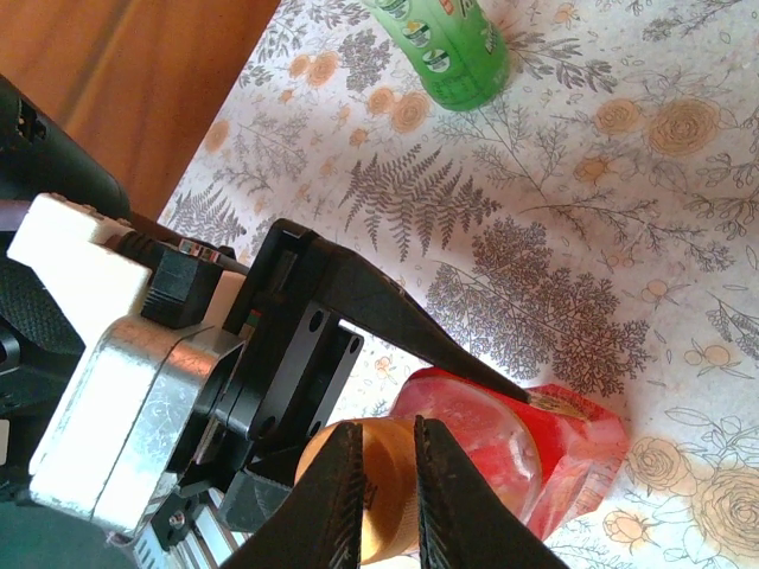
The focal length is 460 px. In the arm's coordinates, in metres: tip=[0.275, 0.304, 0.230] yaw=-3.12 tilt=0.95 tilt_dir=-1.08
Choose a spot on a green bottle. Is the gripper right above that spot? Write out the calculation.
Green bottle: pixel (452, 44)
Where the gripper would land: (390, 443)
Error right in the image ≈ -0.034 m (measured in the arm's xy plane; from this camera angle, the point appears right of the landing spot)
Error up in the image ≈ 0.263 m
Image right, in the arm's axes = (cos(yaw), sin(yaw)) = (cos(-3.12), sin(-3.12)) = (-1.000, -0.022)
Image up, in the arm's axes = (-sin(yaw), cos(yaw)) = (0.022, -1.000)
Move = error right * image right + error up * image up = -0.034 * (-1.000, -0.022) + 0.263 * (0.022, -1.000) = (0.040, -0.262) m
New position = tip + move = (0.275, 0.304) + (0.040, -0.262) = (0.315, 0.042) m
Length of the move = sqrt(0.040^2 + (-0.262)^2) = 0.265 m
Lined up (within 0.02 m)? 0.265 >= 0.02, so no
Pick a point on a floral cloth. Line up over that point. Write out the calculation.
Floral cloth: pixel (571, 222)
Where the gripper would land: (390, 443)
Error right in the image ≈ 0.010 m
Error up in the image ≈ 0.144 m
Image right, in the arm's axes = (cos(yaw), sin(yaw)) = (cos(-3.12), sin(-3.12)) = (-1.000, -0.022)
Image up, in the arm's axes = (-sin(yaw), cos(yaw)) = (0.022, -1.000)
Move = error right * image right + error up * image up = 0.010 * (-1.000, -0.022) + 0.144 * (0.022, -1.000) = (-0.007, -0.144) m
New position = tip + move = (0.275, 0.304) + (-0.007, -0.144) = (0.268, 0.160) m
Length of the move = sqrt((-0.007)^2 + (-0.144)^2) = 0.144 m
Lined up before the move (within 0.02 m)? 0.144 >= 0.02, so no
